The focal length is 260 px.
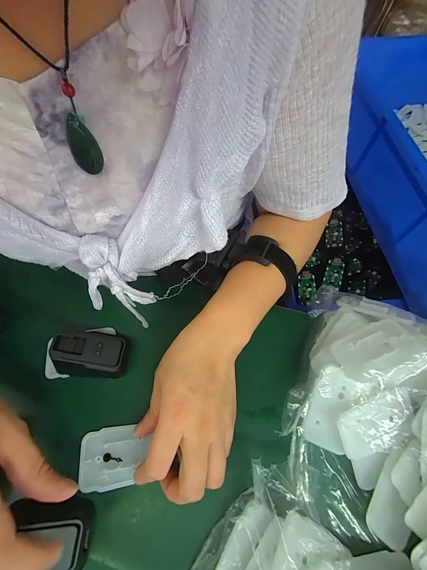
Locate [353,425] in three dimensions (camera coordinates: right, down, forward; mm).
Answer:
(111, 111, 204)

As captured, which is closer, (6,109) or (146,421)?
(6,109)

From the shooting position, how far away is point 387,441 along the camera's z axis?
20.1cm

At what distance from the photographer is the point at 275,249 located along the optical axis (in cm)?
26.0

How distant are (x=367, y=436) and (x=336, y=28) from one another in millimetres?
276

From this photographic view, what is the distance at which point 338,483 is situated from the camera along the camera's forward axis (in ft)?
0.714

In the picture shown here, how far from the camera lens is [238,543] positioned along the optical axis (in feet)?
0.606

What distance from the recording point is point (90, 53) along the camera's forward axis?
12.5 centimetres

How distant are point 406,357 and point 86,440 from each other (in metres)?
0.285

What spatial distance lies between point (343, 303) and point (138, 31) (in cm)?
27.3

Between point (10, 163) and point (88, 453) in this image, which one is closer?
point (10, 163)

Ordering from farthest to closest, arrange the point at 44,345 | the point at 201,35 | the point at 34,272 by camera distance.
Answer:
the point at 34,272 > the point at 44,345 > the point at 201,35

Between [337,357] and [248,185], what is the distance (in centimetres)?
17.4

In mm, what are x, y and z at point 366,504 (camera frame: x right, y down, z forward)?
(123, 177, 207)

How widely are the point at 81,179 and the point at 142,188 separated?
4.0 centimetres

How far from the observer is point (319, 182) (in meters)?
0.232

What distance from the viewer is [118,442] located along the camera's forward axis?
0.228m

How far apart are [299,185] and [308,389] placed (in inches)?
7.14

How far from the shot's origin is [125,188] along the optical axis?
0.169m

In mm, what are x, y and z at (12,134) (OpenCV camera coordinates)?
(-112, -84, 143)

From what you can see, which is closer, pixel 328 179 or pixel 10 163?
pixel 10 163

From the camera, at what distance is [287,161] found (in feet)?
0.687

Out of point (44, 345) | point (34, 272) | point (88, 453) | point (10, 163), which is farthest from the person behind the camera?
point (34, 272)
